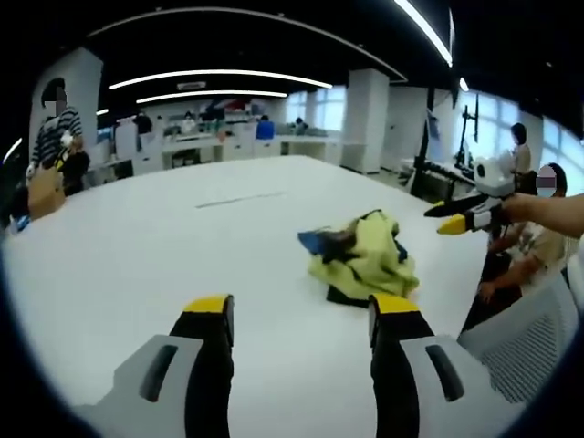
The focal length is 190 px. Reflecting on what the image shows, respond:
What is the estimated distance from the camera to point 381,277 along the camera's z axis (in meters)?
0.226

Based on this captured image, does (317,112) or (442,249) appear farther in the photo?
(317,112)

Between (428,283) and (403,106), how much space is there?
4895mm

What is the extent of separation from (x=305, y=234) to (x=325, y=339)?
22.6cm

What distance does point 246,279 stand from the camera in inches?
10.27

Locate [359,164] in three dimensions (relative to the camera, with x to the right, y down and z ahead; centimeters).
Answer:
(129.5, -111.0, 400.5)

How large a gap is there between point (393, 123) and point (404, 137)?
460 mm

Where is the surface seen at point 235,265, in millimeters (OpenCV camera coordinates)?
(-100, 79, 285)

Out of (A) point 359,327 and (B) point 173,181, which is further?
(B) point 173,181

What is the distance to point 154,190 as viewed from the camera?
578mm

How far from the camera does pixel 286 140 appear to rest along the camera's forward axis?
101.49 inches

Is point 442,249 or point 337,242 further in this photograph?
point 442,249

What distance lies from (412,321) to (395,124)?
5024 mm

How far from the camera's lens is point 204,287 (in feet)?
0.769

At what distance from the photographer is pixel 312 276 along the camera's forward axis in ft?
0.920

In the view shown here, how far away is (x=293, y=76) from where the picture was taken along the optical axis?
4109 mm

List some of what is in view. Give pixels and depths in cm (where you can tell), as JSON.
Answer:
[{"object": "white table", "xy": [137, 265], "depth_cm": 24.1}, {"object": "thin pale strip", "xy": [235, 200], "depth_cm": 52.7}, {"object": "white mesh chair", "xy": [522, 336]}, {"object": "seated person", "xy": [540, 245]}, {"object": "crumpled yellow-green garment", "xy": [362, 263], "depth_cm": 23.0}]

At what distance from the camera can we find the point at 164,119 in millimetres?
4062
